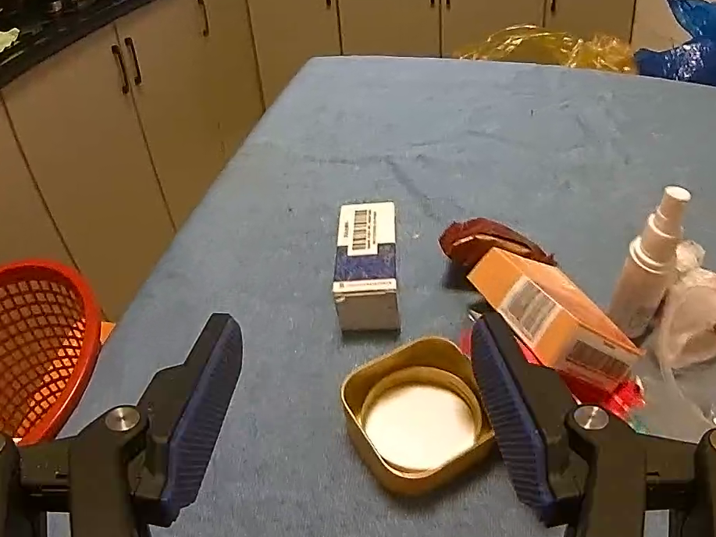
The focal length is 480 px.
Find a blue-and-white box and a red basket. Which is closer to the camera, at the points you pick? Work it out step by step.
Blue-and-white box: at (367, 304), depth ≈ 25.6 cm
Red basket: at (2, 357), depth ≈ 32.8 cm
Compare the depths: 25.6 < 32.8
Closer to the camera: blue-and-white box
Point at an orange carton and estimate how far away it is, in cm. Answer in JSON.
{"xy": [571, 336], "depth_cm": 17.4}
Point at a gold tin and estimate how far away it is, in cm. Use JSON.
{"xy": [428, 360], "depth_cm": 23.0}
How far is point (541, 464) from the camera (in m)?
0.066
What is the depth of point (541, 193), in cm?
37.1
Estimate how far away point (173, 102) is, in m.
1.315
